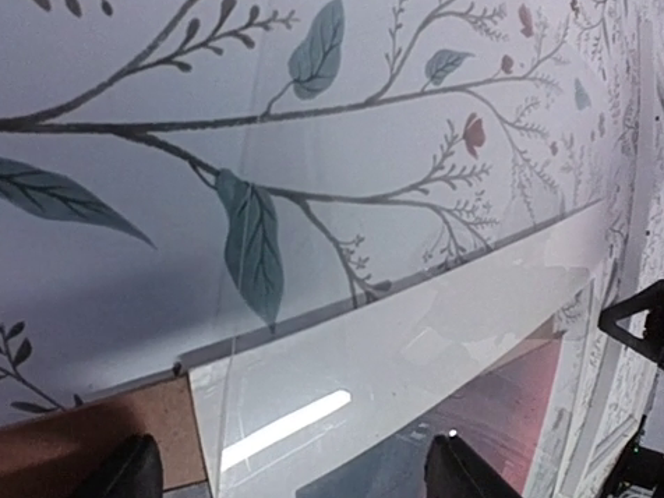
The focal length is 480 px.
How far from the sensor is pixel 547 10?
0.204 meters

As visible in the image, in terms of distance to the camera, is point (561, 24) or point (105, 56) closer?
point (105, 56)

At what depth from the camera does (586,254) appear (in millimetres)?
273

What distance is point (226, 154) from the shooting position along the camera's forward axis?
100mm

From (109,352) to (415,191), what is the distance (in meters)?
0.099

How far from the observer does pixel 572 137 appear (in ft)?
0.775

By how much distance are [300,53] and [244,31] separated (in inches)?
0.65

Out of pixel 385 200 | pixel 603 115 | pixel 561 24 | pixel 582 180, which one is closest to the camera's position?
pixel 385 200

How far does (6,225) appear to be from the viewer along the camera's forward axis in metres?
0.071

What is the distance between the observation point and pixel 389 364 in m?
0.148

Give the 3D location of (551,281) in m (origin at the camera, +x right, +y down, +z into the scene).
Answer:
(0.116, 0.018, 0.234)

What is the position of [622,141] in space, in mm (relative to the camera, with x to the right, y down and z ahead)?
(229, -79, 319)

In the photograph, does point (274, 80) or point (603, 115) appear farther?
point (603, 115)

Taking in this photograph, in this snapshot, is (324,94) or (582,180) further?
(582,180)

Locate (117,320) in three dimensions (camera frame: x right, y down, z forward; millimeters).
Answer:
(-43, 15, 89)

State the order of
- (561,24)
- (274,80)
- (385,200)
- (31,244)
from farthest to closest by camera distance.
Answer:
(561,24), (385,200), (274,80), (31,244)

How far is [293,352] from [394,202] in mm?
52

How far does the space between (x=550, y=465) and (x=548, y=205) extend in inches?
8.46

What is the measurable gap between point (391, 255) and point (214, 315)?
6.0 centimetres

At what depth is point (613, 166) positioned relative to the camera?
300mm

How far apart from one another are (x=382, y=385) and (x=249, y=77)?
101 millimetres

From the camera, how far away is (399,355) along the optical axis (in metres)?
0.151

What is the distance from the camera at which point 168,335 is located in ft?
0.317
